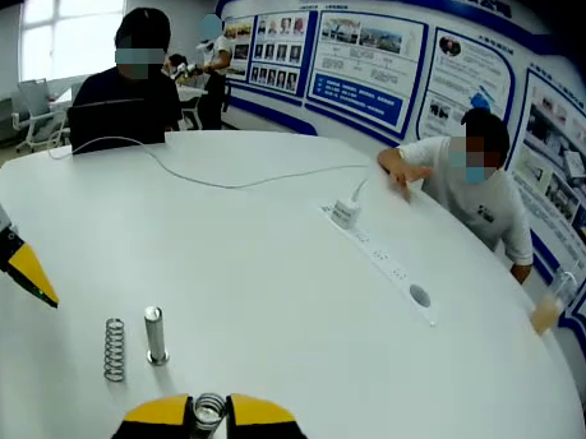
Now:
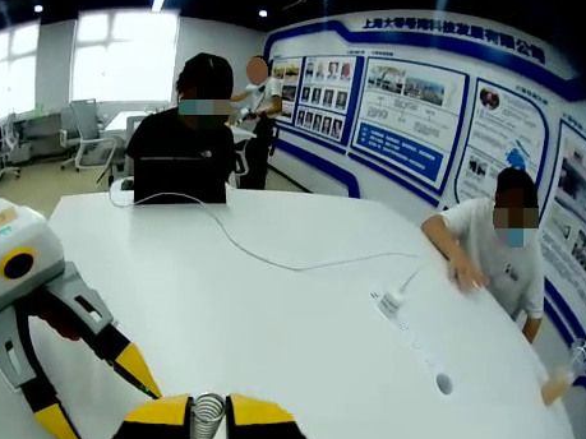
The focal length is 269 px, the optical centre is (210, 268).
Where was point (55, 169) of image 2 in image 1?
[11, 153]
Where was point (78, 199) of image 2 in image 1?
[19, 160]
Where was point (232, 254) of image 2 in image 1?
[166, 181]
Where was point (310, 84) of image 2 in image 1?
[263, 41]
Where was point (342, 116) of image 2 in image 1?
[297, 69]
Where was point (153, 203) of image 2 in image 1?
[91, 150]
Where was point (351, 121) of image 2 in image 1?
[306, 73]
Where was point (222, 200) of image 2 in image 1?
[161, 141]
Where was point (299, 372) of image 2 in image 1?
[237, 280]
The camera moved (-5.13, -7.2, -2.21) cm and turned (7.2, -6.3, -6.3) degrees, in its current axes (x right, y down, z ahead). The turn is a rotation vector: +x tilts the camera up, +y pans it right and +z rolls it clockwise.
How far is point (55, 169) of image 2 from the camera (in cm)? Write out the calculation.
In image 1: (11, 153)
Lens distortion: too large to triangulate
Depth by eye ≈ 324.4 cm
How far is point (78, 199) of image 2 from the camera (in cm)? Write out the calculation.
In image 1: (19, 160)
Lens distortion: too large to triangulate
Depth by eye ≈ 61.5 cm
